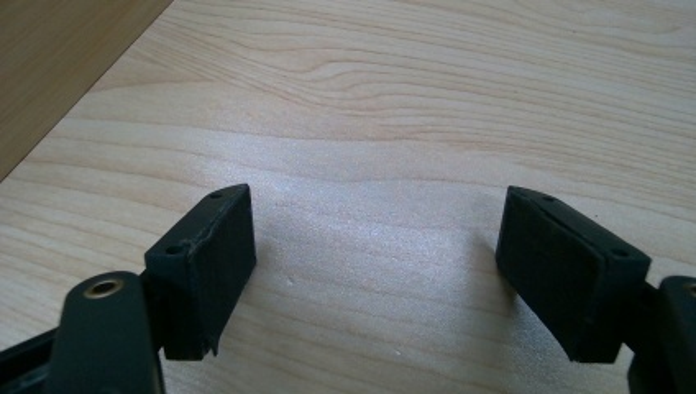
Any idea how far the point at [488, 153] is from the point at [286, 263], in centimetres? Around 7.6 cm
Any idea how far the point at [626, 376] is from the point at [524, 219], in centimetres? Around 4.3 cm
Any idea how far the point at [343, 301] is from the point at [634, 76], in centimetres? Around 14.3 cm
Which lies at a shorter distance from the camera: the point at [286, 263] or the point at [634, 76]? The point at [286, 263]
